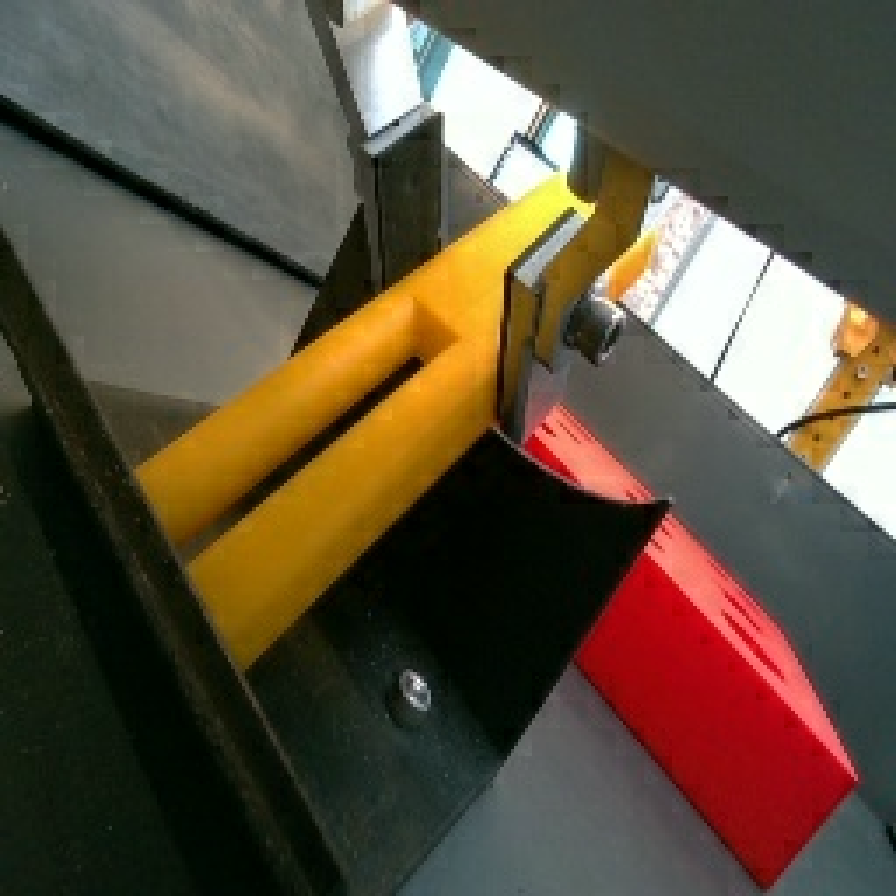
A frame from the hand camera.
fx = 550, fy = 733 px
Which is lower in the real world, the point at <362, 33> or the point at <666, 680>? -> the point at <666, 680>
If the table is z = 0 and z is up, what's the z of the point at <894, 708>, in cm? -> 5.9cm
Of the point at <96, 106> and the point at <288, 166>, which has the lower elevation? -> the point at <96, 106>
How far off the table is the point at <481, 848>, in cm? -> 0.0cm
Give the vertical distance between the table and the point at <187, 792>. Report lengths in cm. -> 0.0cm
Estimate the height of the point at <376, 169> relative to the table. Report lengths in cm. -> 8.3cm
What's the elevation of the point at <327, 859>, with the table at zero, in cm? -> 3.8cm
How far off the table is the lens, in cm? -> 8.3cm
